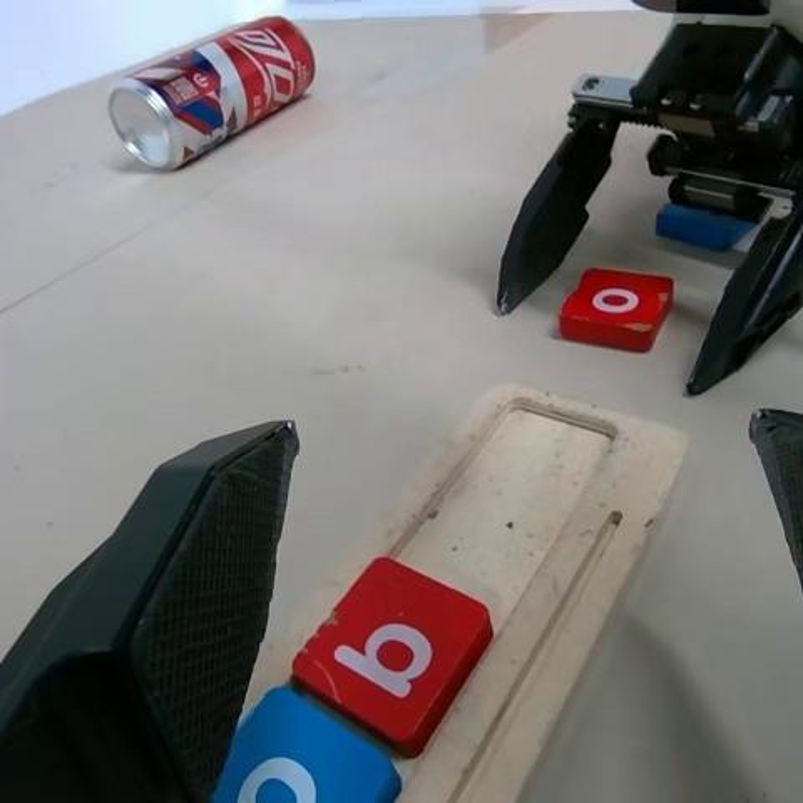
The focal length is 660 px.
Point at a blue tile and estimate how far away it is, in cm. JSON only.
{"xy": [696, 226], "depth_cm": 24.1}
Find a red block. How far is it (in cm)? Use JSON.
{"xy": [395, 651], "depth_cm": 13.0}
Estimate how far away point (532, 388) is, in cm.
19.3
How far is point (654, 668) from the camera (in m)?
0.13
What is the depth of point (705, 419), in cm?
17.9
